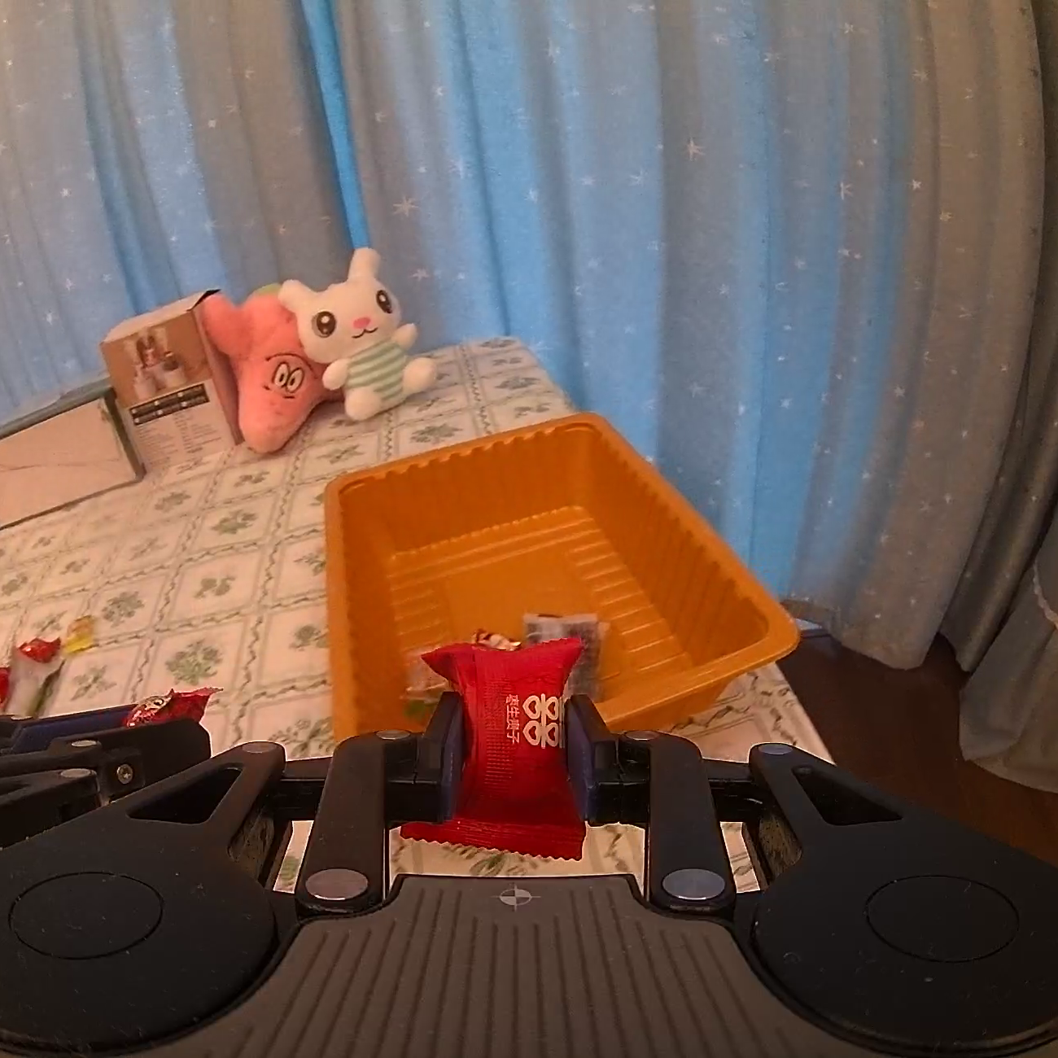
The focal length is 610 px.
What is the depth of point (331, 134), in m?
0.65
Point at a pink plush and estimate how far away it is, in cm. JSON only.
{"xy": [278, 383], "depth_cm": 64.2}
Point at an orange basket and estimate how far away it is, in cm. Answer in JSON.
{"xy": [455, 541], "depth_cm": 46.1}
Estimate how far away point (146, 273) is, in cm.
84.2
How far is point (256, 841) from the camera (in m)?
0.07
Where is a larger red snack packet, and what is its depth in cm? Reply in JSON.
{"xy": [513, 802], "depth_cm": 12.8}
